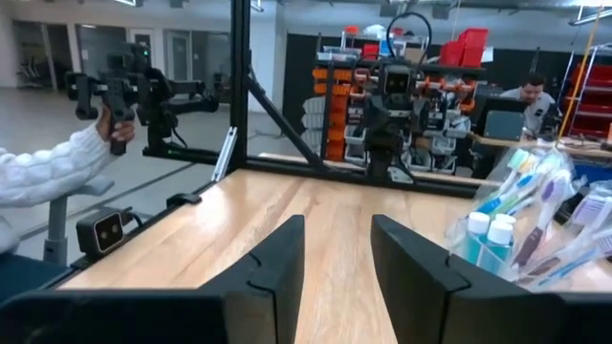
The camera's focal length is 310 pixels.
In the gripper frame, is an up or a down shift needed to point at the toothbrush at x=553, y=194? Down
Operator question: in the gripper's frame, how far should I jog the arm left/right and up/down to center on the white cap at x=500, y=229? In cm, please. Right: 21.4 cm / down: 13.1 cm
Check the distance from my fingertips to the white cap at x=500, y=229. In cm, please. 33.0 cm
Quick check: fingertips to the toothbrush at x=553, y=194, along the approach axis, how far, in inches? 7.7 in
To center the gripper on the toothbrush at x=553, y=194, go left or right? Right
